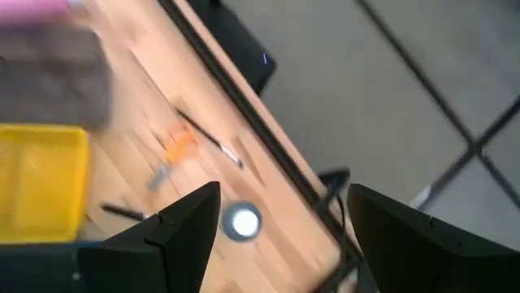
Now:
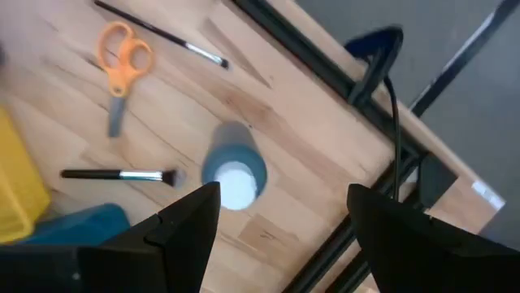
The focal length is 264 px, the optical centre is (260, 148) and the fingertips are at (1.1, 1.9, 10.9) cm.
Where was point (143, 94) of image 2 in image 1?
[183, 169]
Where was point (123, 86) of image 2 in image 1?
[172, 160]
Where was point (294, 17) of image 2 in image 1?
[290, 150]
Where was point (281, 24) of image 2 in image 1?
[282, 152]
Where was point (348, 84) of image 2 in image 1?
[315, 197]
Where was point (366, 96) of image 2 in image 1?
[325, 207]
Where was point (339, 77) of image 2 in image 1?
[310, 192]
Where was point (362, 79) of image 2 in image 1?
[324, 196]
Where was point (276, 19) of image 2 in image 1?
[280, 149]
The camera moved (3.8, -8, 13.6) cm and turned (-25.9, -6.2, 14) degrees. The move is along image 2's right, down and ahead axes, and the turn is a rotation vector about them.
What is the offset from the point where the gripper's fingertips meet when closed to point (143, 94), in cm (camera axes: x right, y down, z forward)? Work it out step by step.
Same point in image 1: (183, 169)
Lens distortion: small
Without the rotation = (183, 169) rotated by (25.9, 6.2, -14) degrees = (203, 63)
Shift in x = 203 - 143 = 60 px
Pixels from centre = 203 - 260 = -57 px
Depth = (focal length * move right - pixels from centre * move ahead) / shift = (264 * 3.8 - (-57) * 13.6) / 60 = (1003.2 - (-775.2)) / 60 = 1778.4 / 60 = 29.6 cm
Right of the camera: about -13.3 cm
Down from the camera: about -6.0 cm
Offset = (right, down, depth) - fingertips = (-13.3, -6.0, 29.6) - (1.1, 1.9, 10.9) = (-14.4, -7.9, 18.7) cm
Would closing now pinch that exact spot? no
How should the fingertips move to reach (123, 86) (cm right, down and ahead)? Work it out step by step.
Same point in image 1: (172, 160)
Lens distortion: small
Without the rotation = (172, 160) rotated by (25.9, 6.2, -14) degrees = (189, 56)
Shift in x = 189 - 123 = 66 px
Pixels from centre = 189 - 260 = -71 px
Depth = (focal length * move right - pixels from centre * move ahead) / shift = (264 * 3.8 - (-71) * 13.6) / 66 = (1003.2 - (-965.6)) / 66 = 1968.8 / 66 = 29.8 cm
Right of the camera = (x - centre x) * depth / focal length = (123 - 260) * 29.8 / 264 = -15.5 cm
Down from the camera = (y - centre y) * depth / focal length = (86 - 148) * 29.8 / 264 = -7.0 cm
Offset = (right, down, depth) - fingertips = (-15.5, -7.0, 29.8) - (1.1, 1.9, 10.9) = (-16.6, -8.9, 18.9) cm
Would closing now pinch that exact spot? no
